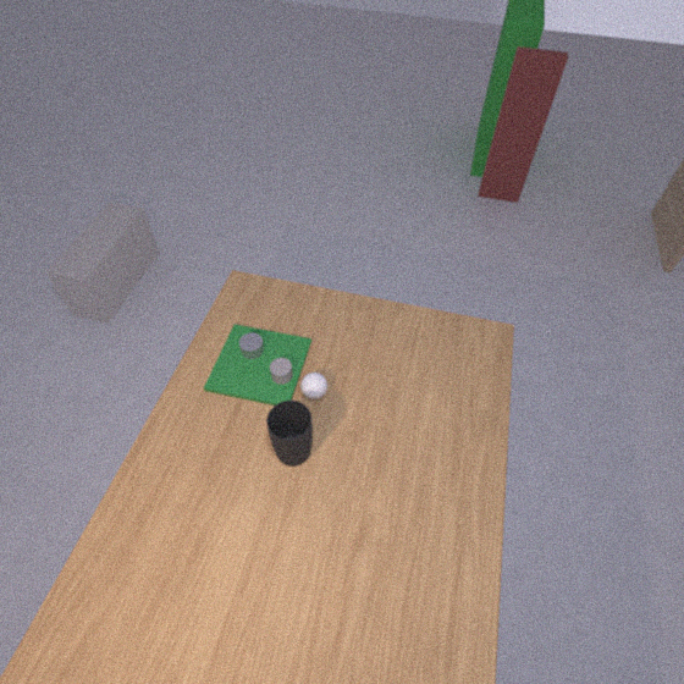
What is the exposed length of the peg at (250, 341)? 3 cm
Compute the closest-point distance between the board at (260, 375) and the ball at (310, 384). 2 cm
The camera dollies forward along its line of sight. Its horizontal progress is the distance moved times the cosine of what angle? 52 deg
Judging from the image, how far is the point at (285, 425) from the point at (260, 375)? 16 cm
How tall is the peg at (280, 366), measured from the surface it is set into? 3 cm
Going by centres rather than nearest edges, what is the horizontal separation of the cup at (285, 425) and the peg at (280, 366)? 18 cm
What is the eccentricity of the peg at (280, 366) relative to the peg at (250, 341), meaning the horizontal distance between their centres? 10 cm
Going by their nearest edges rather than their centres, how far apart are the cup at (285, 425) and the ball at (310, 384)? 8 cm
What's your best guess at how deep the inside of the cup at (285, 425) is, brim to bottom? 12 cm
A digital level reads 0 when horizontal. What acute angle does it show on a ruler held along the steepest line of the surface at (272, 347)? 0 deg
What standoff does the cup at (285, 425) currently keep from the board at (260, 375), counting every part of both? 6 cm
